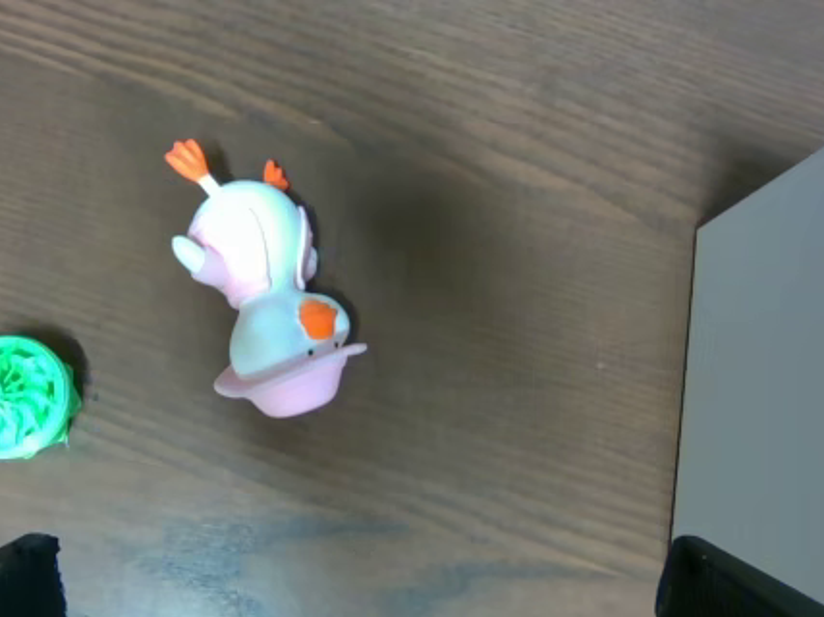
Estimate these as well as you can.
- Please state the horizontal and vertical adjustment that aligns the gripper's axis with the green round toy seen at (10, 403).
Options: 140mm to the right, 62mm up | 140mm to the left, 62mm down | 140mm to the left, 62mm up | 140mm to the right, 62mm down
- 140mm to the left, 62mm down
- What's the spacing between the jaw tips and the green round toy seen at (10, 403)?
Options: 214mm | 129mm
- 214mm
